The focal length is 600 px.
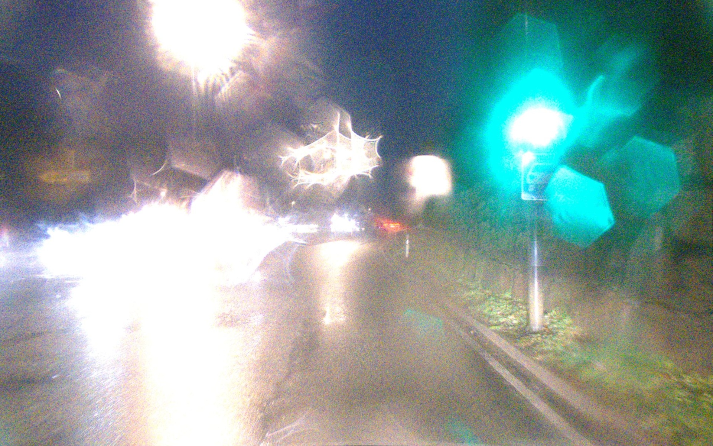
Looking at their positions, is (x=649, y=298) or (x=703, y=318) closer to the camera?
(x=703, y=318)

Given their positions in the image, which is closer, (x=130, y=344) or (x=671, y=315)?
(x=671, y=315)

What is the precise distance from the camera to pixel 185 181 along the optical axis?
244 feet

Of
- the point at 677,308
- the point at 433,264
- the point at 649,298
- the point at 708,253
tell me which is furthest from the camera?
the point at 433,264

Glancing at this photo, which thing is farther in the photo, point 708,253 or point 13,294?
point 13,294

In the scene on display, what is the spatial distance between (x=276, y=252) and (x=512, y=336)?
2582 centimetres

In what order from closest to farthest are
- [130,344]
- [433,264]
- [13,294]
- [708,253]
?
[708,253]
[130,344]
[13,294]
[433,264]

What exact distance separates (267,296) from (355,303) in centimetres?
218

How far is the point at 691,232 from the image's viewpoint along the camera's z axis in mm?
5496

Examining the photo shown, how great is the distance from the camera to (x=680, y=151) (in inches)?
228

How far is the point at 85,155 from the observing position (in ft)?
55.7

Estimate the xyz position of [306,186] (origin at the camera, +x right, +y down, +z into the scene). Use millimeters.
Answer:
(-6407, -3566, 68802)

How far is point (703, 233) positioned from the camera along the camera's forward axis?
520cm

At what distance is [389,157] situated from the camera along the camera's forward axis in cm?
2282

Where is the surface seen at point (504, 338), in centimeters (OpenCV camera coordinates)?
(193, 154, 816)

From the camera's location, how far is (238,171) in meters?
32.2

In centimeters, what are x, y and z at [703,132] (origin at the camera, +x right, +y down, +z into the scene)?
(309, -75, 544)

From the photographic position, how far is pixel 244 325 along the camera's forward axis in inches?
365

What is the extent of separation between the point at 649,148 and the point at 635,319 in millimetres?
1774

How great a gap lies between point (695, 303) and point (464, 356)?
9.56 ft

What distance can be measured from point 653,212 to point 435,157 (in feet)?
54.4

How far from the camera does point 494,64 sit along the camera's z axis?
797 cm

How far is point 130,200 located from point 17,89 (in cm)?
404
